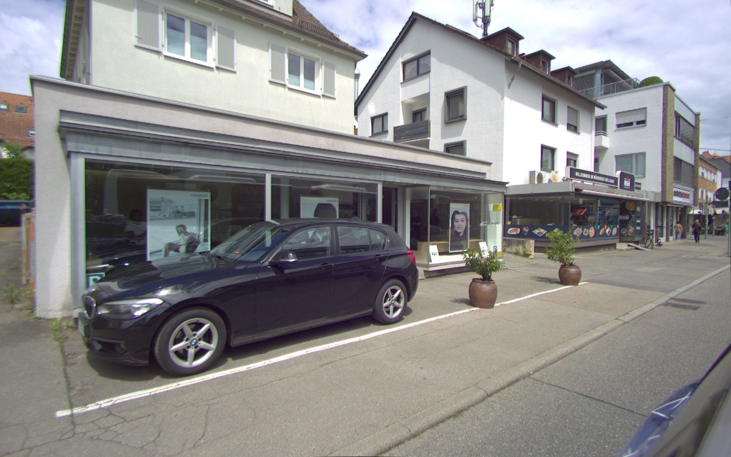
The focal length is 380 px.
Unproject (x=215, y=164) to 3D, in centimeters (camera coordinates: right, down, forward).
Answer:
(-223, -88, 580)

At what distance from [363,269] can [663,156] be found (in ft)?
100

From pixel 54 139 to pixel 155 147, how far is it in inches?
50.3

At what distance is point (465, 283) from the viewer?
830 cm

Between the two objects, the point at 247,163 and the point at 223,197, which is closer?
the point at 247,163

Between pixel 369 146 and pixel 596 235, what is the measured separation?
46.7 feet

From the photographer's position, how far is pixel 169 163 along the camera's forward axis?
17.7 feet

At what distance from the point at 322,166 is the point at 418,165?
3591mm

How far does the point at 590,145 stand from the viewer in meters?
24.8

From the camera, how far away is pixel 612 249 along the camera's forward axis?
19.4 meters

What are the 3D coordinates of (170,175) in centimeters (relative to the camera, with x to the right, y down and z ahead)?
(-562, -138, 1120)

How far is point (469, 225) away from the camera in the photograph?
1229 cm

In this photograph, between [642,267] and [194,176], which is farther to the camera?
[642,267]

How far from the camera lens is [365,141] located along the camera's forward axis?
28.1ft

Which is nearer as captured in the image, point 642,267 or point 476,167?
point 476,167

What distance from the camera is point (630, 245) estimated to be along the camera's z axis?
67.4 feet

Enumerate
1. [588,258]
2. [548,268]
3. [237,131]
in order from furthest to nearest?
[588,258] > [548,268] > [237,131]

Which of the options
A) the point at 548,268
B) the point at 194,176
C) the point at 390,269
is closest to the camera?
the point at 390,269

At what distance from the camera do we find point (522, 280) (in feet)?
29.3

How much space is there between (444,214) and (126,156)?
33.1ft

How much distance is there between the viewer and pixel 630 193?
64.3 feet

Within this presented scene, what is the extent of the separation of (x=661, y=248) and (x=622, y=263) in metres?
10.7

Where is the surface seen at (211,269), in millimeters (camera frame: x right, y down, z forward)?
(-1437, 422, 3641)
